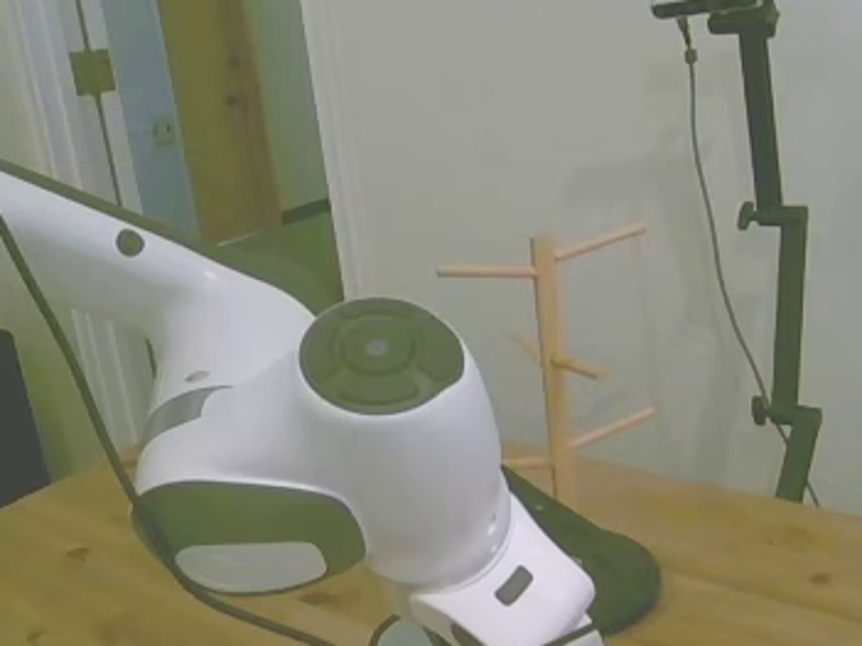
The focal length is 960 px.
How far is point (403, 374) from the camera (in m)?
0.40
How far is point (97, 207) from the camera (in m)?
0.48
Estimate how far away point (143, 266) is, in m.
0.49
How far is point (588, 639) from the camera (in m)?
0.49
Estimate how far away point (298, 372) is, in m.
0.41
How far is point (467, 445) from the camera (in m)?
0.42
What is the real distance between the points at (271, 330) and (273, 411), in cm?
7.7
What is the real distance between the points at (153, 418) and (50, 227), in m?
0.10
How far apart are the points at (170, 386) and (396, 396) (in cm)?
13.6
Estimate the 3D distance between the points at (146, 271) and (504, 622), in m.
0.25
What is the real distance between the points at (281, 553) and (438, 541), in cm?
7.5
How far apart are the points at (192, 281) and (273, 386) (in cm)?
10.5
